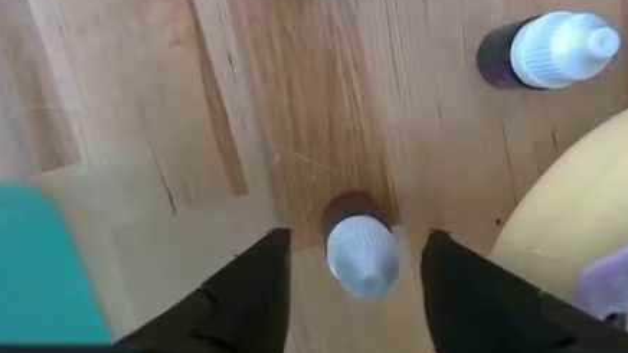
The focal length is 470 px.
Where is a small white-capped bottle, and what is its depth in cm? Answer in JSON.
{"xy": [546, 52], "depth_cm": 10.2}
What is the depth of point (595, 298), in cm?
9.2
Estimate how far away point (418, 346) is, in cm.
15.5
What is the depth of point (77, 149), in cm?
14.0
